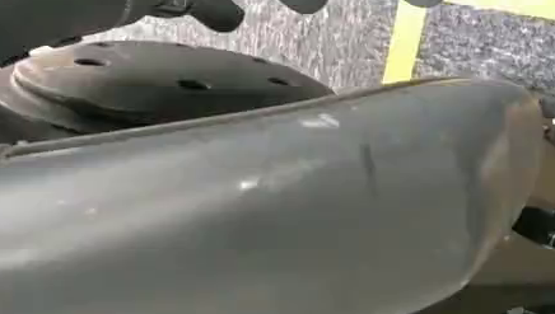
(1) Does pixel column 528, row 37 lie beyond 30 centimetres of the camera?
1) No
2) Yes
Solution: 2)
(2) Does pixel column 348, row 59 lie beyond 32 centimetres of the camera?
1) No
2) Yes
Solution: 2)
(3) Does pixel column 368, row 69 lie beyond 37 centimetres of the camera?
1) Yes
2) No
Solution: 1)
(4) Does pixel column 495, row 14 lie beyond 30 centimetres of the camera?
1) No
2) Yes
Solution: 2)
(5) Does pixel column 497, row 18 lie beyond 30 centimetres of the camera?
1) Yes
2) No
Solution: 1)
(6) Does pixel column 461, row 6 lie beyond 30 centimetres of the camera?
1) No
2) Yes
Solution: 2)
